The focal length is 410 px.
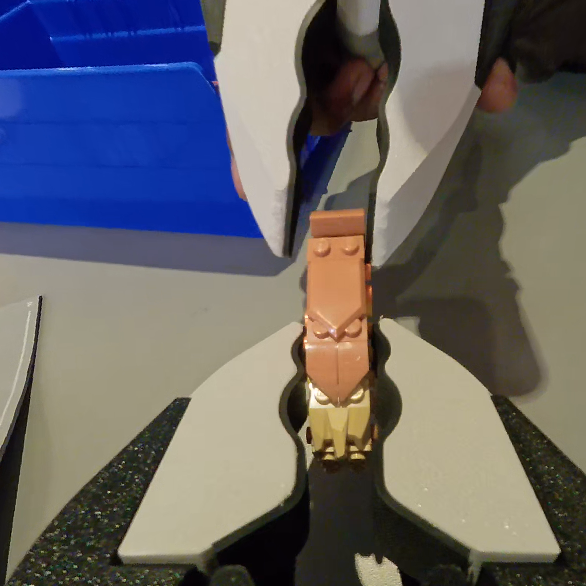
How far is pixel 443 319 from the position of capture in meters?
0.201

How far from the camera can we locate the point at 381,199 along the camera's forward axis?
0.393 feet

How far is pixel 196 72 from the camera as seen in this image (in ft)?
0.631

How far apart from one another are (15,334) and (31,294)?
36 millimetres

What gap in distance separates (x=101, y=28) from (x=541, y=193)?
39.3cm

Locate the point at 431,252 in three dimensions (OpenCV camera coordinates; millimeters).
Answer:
(80, -21, 234)

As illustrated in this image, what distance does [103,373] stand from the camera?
0.743 ft

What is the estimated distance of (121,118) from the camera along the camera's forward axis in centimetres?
22.7

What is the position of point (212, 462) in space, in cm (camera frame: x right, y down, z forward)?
(-1.5, 3.3, 7.7)

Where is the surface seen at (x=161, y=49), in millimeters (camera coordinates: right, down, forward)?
(-109, -205, 416)

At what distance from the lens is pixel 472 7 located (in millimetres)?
119

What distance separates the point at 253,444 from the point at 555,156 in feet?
0.939

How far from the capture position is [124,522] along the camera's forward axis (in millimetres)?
66

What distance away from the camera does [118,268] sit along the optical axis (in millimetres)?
285

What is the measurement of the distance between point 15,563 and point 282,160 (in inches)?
7.38

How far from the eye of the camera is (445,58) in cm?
11.9
